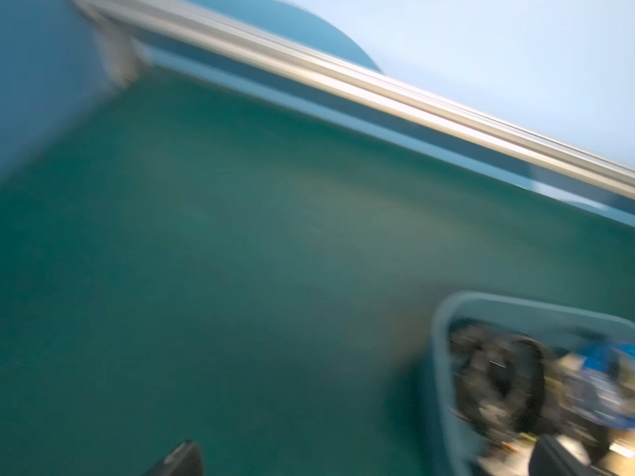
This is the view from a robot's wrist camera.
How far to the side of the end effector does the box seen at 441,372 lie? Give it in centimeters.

5.2 to the right

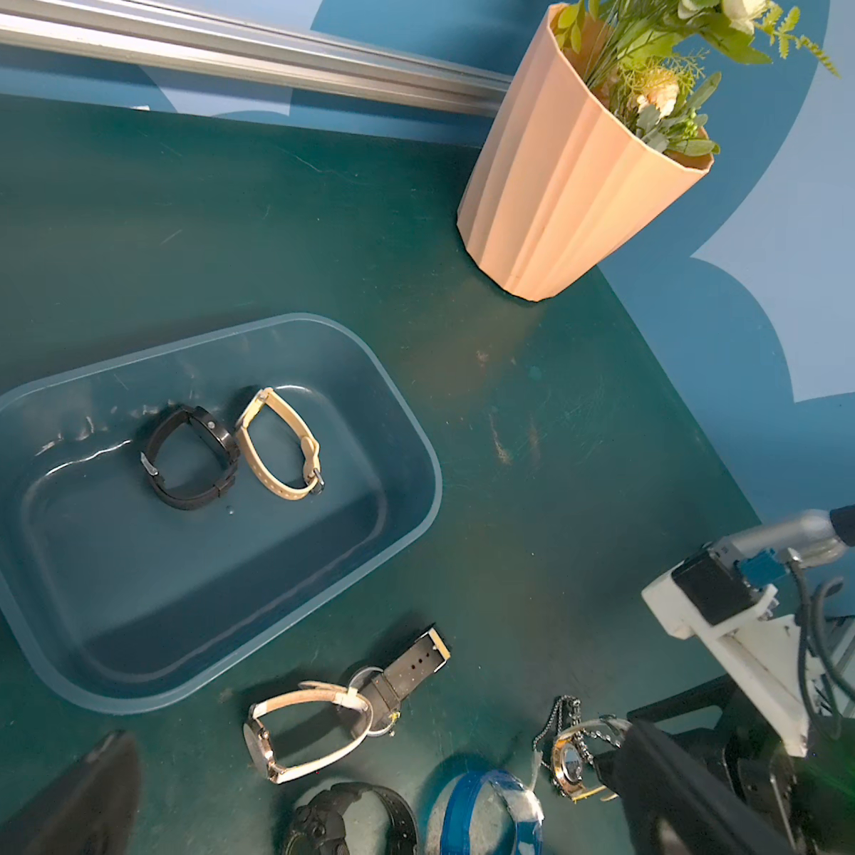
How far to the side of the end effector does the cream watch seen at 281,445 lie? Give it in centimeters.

7.0 to the left

